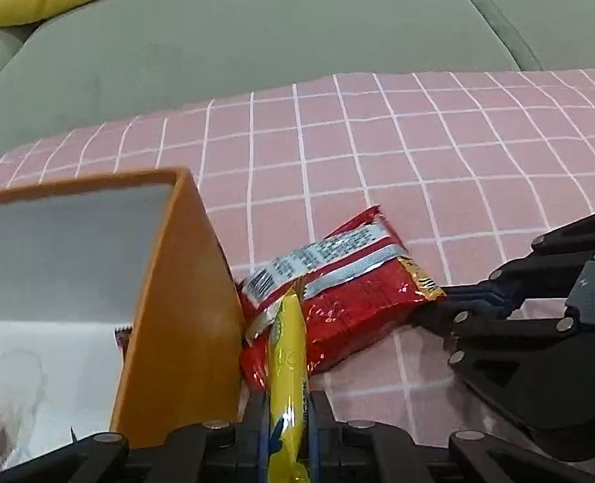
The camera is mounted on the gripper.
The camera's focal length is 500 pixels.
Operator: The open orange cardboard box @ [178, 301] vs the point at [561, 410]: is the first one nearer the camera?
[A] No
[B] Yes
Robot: [A]
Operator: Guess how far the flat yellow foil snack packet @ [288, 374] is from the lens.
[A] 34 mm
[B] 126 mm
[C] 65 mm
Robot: [B]
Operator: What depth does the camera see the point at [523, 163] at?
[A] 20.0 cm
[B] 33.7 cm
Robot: [B]
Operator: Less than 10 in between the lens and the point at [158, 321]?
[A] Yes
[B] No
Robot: [A]
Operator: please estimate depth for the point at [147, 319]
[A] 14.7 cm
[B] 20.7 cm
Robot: [A]
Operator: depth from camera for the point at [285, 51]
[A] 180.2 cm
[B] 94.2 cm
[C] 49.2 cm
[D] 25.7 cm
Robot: [C]
